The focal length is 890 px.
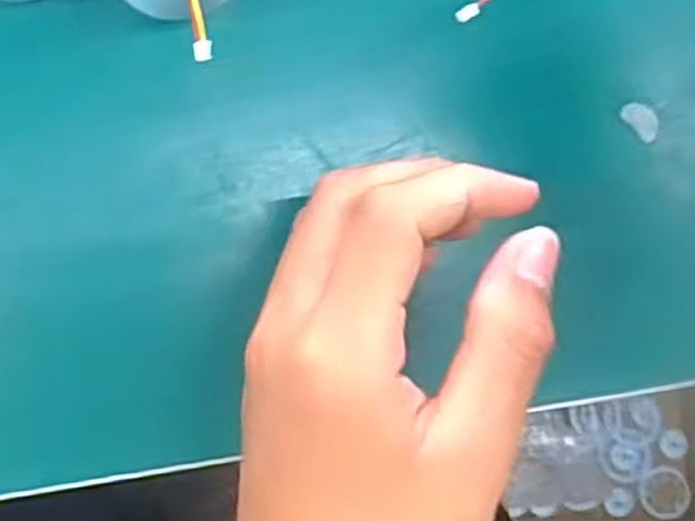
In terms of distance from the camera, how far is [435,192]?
0.24 m

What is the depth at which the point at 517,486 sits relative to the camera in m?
1.07

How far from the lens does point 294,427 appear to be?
23.4cm

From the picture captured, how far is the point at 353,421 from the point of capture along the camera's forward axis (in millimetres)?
230

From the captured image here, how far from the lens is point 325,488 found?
23.1 cm

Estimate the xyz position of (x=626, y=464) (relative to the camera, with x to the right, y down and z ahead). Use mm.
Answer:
(290, 218, 1121)

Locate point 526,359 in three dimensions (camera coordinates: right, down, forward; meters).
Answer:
(0.042, 0.023, 0.243)

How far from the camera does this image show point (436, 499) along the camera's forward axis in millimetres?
237

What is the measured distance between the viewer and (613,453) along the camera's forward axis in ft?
3.66

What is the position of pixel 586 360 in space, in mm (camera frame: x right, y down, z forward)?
(105, 44, 465)

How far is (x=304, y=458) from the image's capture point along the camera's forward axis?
0.760 ft

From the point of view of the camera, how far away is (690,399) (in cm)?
114.0
